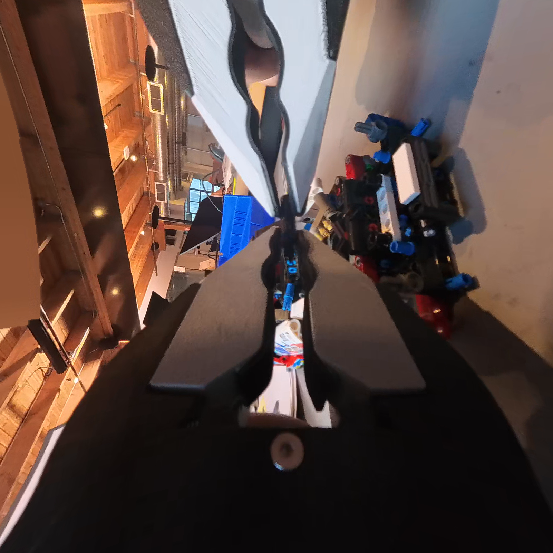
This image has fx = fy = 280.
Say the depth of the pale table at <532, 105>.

About 8.2 cm

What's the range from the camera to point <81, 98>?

About 339.9 cm

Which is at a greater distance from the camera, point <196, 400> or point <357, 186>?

Point <357, 186>

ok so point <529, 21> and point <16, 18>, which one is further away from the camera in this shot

Point <16, 18>

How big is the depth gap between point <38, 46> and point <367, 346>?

About 292.8 cm

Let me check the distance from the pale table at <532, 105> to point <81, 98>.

About 464.8 cm

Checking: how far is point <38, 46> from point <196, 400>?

About 465.7 cm

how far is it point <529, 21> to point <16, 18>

About 454.8 cm

